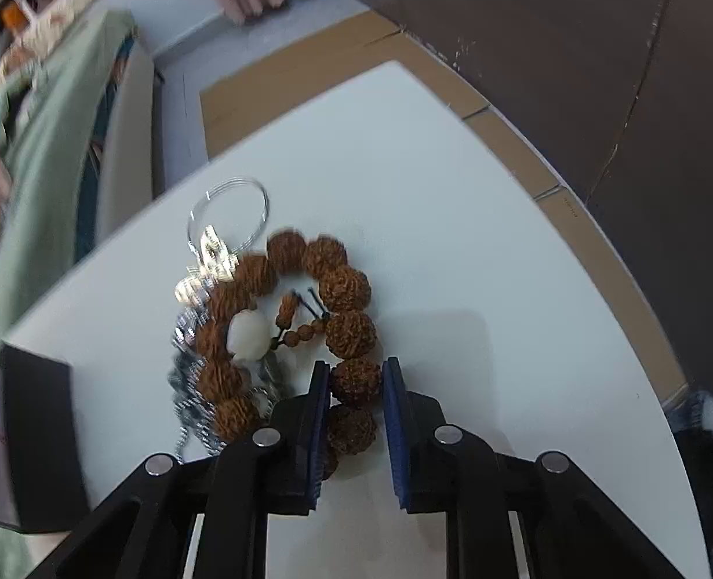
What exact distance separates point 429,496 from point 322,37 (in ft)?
4.185

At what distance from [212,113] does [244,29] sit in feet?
1.892

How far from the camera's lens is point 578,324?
4.66 inches

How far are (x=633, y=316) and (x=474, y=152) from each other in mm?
560

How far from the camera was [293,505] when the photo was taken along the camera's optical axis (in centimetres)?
6.7

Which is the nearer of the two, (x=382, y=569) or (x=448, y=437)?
(x=448, y=437)

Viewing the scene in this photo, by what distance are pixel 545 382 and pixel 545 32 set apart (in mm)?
587

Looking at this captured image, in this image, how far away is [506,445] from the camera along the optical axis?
0.372ft

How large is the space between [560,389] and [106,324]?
0.246m

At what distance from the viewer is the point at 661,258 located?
1.375ft

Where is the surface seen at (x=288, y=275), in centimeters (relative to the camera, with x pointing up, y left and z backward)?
(0.6, 3.0, -15.6)

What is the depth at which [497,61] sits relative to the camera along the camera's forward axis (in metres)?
0.587

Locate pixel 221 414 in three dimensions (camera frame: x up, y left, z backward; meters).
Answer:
(-0.049, 0.052, -0.126)

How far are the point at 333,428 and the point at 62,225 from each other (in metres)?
0.546

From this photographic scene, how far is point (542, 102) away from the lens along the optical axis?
1.760ft

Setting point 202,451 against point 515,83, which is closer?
point 202,451

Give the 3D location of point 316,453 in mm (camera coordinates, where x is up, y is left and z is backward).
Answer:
(-39, 9, -77)

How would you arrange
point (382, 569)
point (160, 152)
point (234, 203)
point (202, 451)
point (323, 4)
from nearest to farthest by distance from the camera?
point (382, 569)
point (202, 451)
point (234, 203)
point (160, 152)
point (323, 4)

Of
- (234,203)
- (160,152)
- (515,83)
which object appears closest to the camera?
(234,203)

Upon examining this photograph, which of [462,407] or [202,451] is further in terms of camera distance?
[202,451]

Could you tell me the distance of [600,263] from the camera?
534mm

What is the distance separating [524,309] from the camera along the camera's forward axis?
127 millimetres

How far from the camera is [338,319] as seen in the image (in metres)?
0.129
